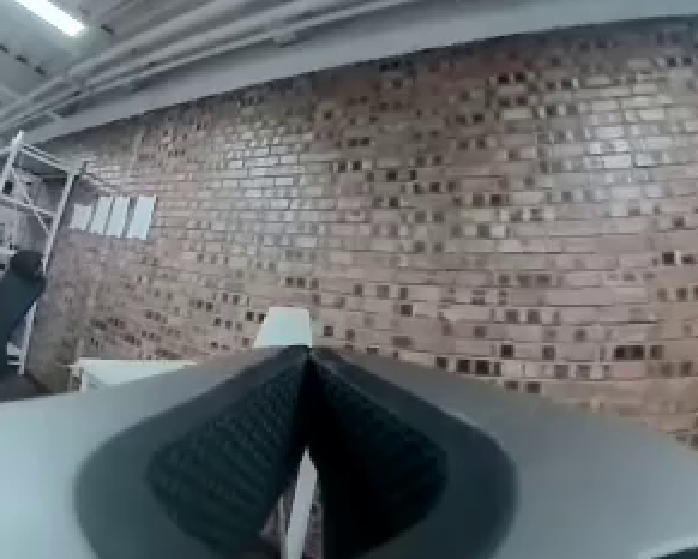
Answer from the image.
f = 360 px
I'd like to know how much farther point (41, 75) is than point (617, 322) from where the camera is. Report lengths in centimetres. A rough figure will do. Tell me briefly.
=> I'd say 152 cm.
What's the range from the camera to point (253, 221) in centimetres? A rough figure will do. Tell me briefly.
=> I'd estimate 171 cm.
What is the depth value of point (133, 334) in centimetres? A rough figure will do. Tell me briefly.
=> Looks like 194 cm.
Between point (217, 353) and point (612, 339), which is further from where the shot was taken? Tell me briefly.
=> Point (217, 353) is the farther one.
